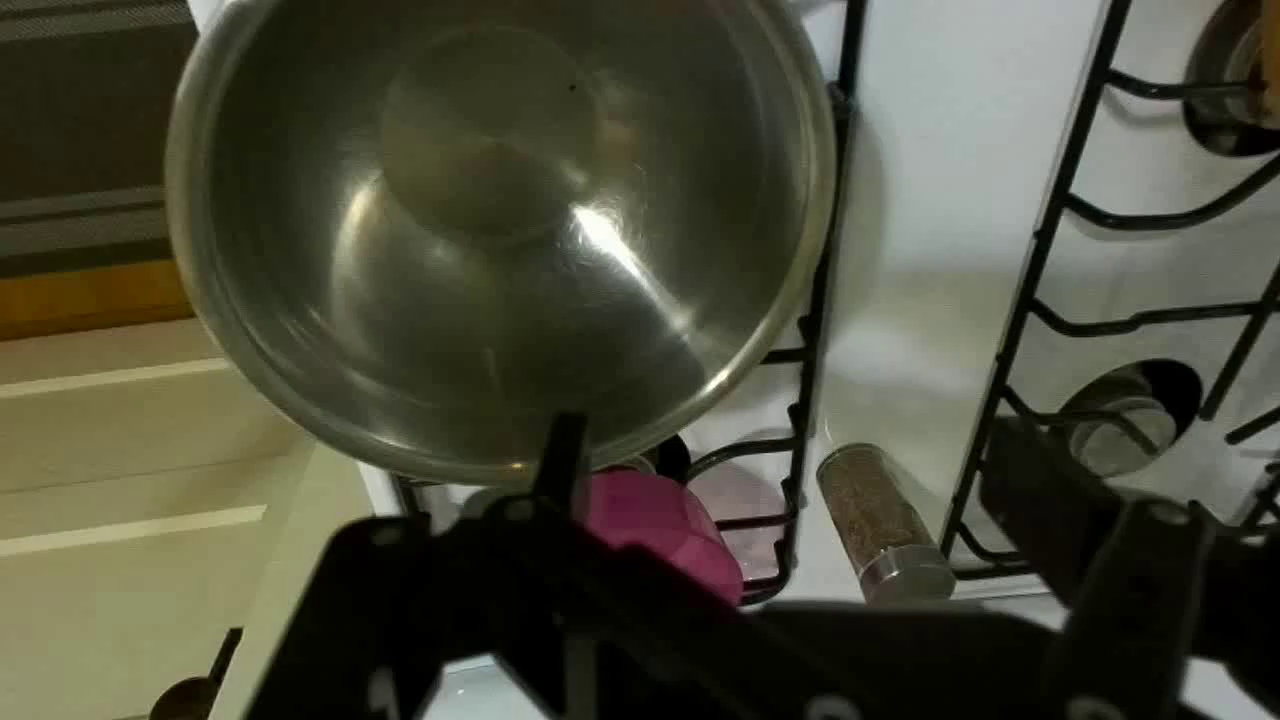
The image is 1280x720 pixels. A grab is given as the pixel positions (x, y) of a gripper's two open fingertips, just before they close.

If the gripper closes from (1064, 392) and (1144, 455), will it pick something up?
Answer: Yes

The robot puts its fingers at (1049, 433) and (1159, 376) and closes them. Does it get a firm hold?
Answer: Yes

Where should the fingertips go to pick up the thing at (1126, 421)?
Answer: [[1067, 453], [1167, 381]]

